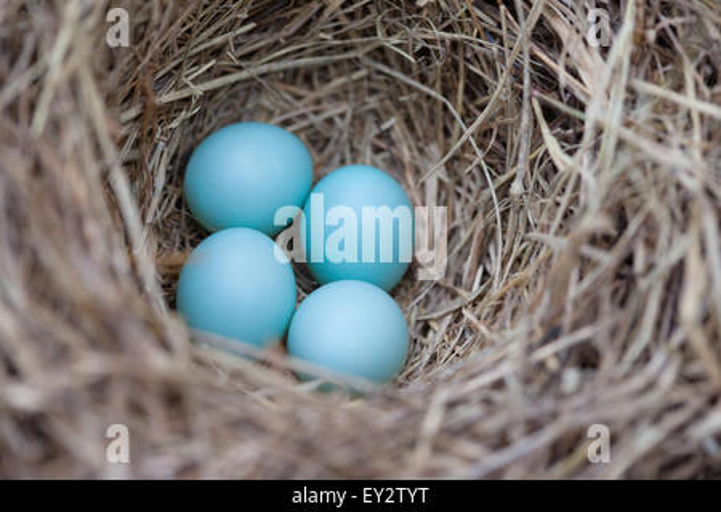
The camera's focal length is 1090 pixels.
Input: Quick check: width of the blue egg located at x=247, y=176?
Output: 19 mm
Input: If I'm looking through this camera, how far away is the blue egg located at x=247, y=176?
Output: 173 mm
